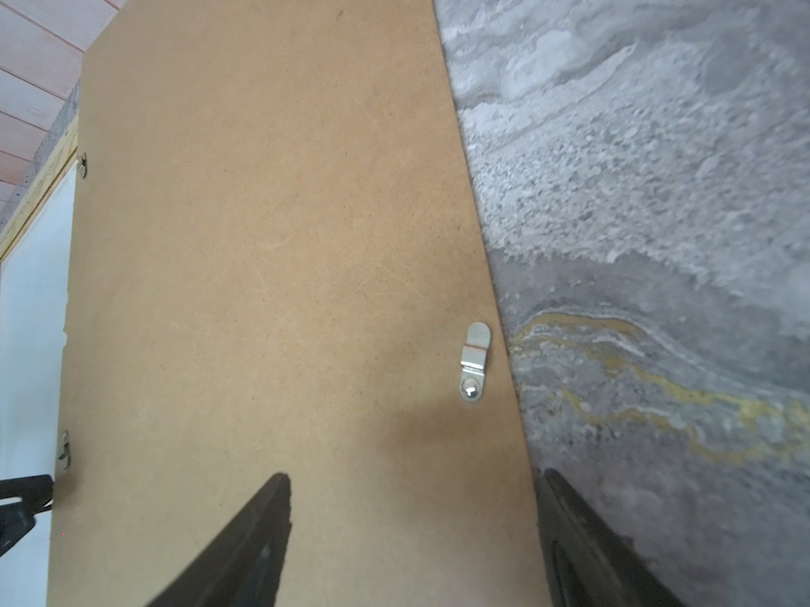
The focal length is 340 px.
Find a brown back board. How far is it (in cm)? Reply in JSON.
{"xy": [281, 285], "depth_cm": 15.2}
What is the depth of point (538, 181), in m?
0.107
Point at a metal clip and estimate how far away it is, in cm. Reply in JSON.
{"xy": [480, 336], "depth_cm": 10.9}
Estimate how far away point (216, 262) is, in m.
0.177
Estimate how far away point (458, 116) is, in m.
0.124
